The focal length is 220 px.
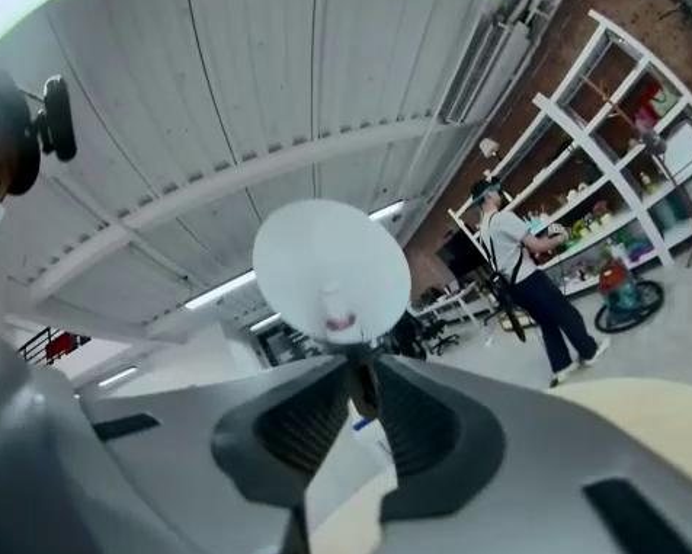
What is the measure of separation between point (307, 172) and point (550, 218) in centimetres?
264.6

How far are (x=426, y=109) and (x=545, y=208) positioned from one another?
75.41 inches

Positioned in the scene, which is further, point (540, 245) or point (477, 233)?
point (477, 233)

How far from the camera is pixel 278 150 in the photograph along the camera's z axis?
166.1cm

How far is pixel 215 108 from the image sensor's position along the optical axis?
42.54 inches

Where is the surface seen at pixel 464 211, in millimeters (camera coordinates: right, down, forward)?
(1692, -912, 2736)

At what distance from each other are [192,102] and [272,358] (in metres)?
3.981

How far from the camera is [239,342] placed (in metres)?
3.977

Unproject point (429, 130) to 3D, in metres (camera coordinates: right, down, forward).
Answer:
(0.924, -1.641, 1.991)

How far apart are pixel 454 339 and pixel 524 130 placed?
3568mm

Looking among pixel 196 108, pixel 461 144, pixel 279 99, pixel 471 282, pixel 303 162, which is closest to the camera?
pixel 196 108

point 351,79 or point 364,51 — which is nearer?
point 364,51

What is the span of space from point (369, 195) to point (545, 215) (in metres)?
2.374

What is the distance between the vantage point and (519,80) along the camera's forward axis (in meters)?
1.426

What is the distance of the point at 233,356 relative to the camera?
3.737 metres

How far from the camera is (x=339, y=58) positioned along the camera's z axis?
111.0cm

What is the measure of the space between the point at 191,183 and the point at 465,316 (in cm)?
515.9

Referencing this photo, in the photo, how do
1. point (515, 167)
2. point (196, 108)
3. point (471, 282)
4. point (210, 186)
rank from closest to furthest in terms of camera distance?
point (196, 108), point (210, 186), point (515, 167), point (471, 282)

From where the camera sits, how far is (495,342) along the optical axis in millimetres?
2592

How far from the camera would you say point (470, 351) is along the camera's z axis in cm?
291.0

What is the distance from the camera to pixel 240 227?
2.318 metres

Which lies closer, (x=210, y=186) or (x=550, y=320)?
(x=550, y=320)

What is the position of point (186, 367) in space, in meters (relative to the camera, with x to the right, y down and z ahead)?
(-2.924, 1.708, 3.498)
